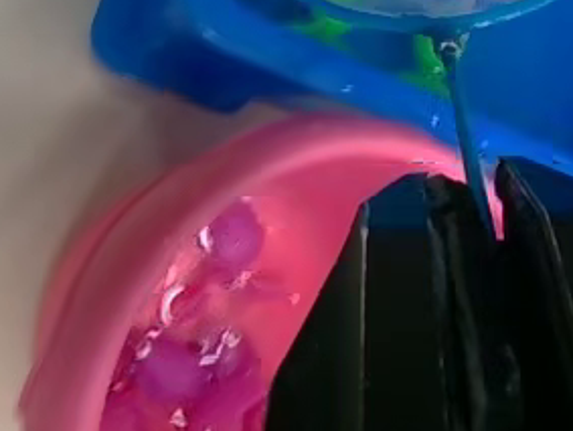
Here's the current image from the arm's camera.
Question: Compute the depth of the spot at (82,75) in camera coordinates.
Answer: 224mm.

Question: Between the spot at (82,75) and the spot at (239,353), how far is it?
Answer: 88mm.

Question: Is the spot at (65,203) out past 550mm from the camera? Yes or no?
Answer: No.

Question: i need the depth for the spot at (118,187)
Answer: 230mm.

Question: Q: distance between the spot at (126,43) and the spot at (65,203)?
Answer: 46mm.

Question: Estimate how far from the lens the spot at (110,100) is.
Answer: 228mm.

